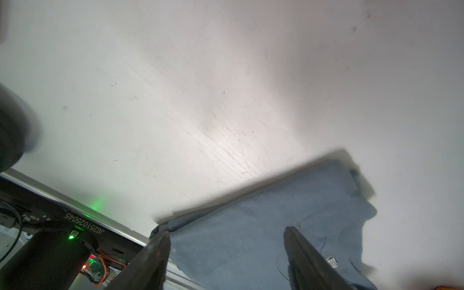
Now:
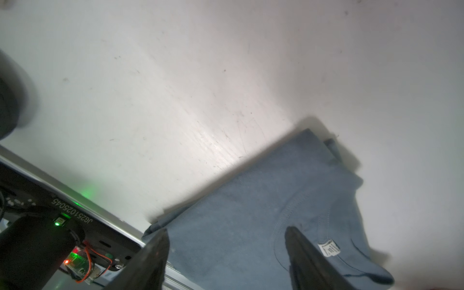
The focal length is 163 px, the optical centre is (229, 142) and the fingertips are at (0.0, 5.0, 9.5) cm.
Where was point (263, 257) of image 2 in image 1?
[265, 264]
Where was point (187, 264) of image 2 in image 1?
[191, 265]
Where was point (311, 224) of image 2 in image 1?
[319, 242]
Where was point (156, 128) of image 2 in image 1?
[158, 148]
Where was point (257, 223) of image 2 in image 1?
[266, 236]
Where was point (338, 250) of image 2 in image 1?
[336, 265]
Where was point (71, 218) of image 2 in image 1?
[84, 230]
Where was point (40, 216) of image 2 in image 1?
[56, 231]
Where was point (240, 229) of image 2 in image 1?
[249, 239]
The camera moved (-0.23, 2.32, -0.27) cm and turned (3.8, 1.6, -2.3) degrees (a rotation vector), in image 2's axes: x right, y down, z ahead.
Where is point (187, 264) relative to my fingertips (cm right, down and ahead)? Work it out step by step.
In image 1: (191, 265)
Lens distortion: small
Without the rotation = (191, 265) rotated by (-3.8, -1.6, 2.3) degrees = (178, 282)
Parallax in y = 282 − 264 = 18 px
Pixels from centre = 282 − 142 = 140 px
Depth = (focal length × move down − pixels from centre × move ahead) / parallax = (163 × 2.32 − 140 × (-0.27)) / 18 = (378.16 − (-37.8)) / 18 = 415.96 / 18 = 23.1 cm
Right of the camera ≈ -5.9 cm
Down from the camera ≈ 16.2 cm
From the fingertips = (right, down, depth) − fingertips = (-5.9, 16.2, 23.1) − (0.0, 5.0, 9.5) = (-5.9, 11.2, 13.6) cm
Between the fingers? no
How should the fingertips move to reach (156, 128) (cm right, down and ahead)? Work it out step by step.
In image 1: (158, 148)
Lens distortion: small
Without the rotation = (158, 148) rotated by (-3.8, -1.6, 2.3) degrees = (152, 156)
Parallax in y = 156 − 128 = 28 px
Pixels from centre = 156 − 142 = 14 px
Depth = (focal length × move down − pixels from centre × move ahead) / parallax = (163 × 2.32 − 14 × (-0.27)) / 28 = (378.16 − (-3.78)) / 28 = 381.94 / 28 = 13.6 cm
Right of the camera = (x − centre x) × depth / focal length = (156 − 229) × 13.6 / 163 = -6.1 cm
Down from the camera = (y − centre y) × depth / focal length = (128 − 142) × 13.6 / 163 = -1.2 cm
From the fingertips = (right, down, depth) − fingertips = (-6.1, -1.2, 13.6) − (0.0, 5.0, 9.5) = (-6.1, -6.2, 4.1) cm
Between the fingers? no
